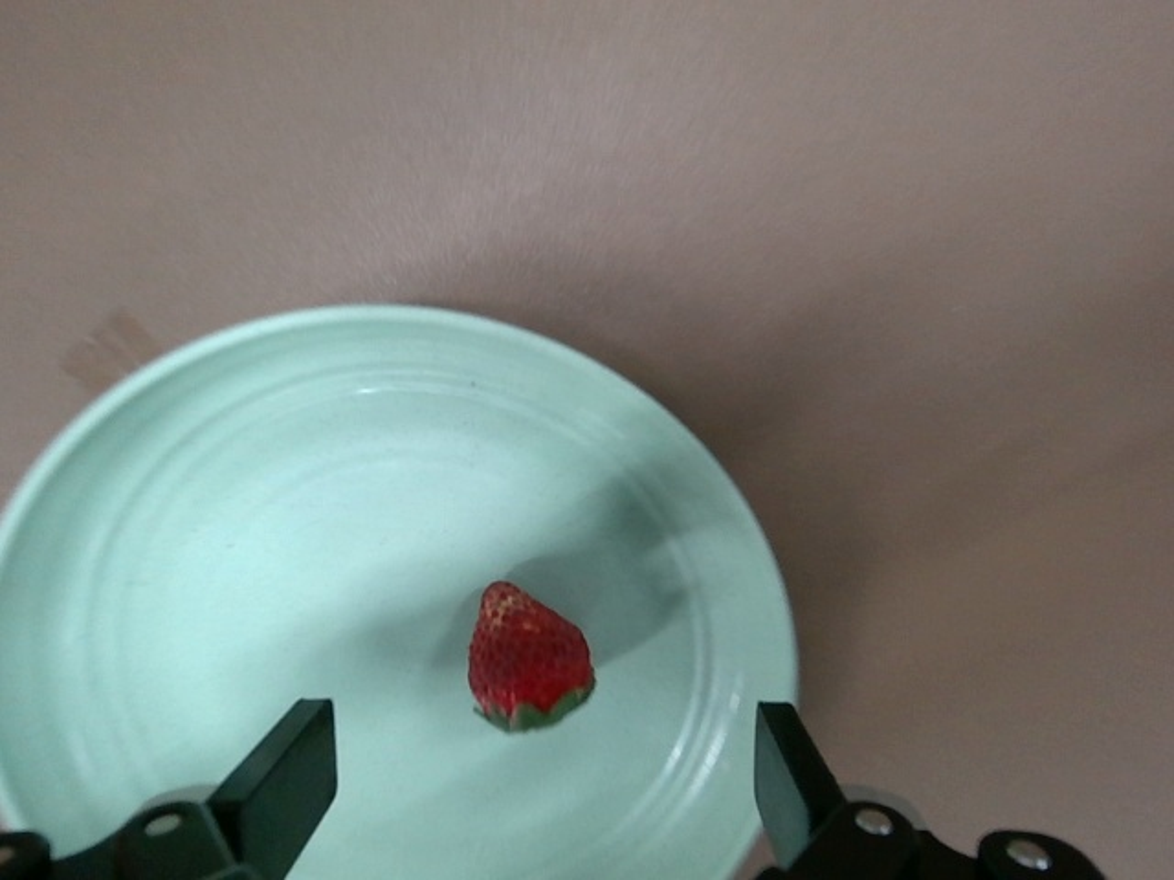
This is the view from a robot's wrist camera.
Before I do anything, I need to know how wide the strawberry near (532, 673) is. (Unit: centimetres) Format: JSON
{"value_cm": 3.1}
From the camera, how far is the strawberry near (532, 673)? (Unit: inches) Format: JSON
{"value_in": 6.6}
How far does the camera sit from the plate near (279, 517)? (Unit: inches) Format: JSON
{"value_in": 7.1}
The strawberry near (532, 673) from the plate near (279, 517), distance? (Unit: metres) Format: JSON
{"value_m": 0.076}
